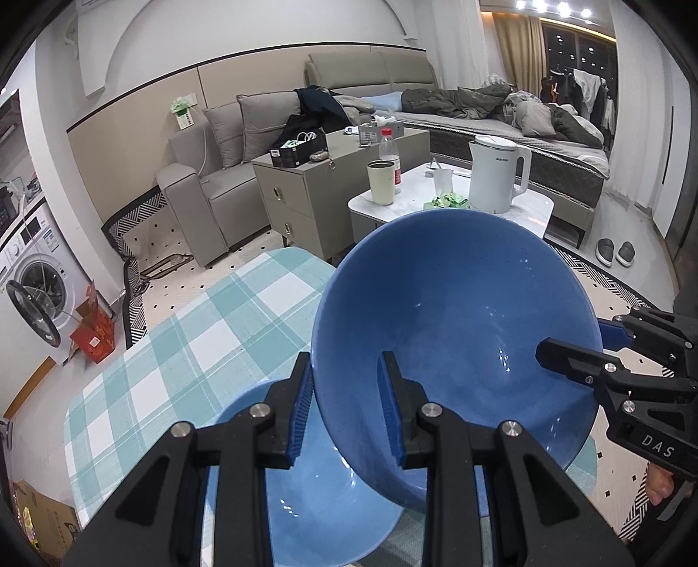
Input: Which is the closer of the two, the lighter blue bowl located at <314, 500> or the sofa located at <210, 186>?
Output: the lighter blue bowl
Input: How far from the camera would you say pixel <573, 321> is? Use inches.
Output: 4.8 inches
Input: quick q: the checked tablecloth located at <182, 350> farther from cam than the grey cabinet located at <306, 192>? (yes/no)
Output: no
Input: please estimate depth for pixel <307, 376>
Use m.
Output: 0.106 metres
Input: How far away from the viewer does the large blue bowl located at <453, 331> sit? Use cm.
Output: 17.7 centimetres
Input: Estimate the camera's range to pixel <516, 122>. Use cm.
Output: 122.3 centimetres
